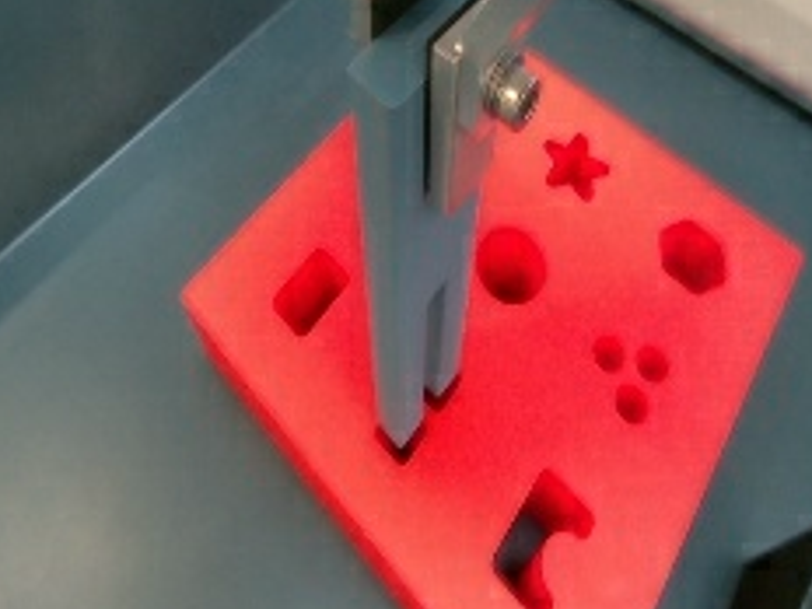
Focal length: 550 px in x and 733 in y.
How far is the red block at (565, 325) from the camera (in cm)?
26.0
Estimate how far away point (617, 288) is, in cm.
27.3
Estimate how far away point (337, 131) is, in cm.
31.8
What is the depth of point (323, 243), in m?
0.28
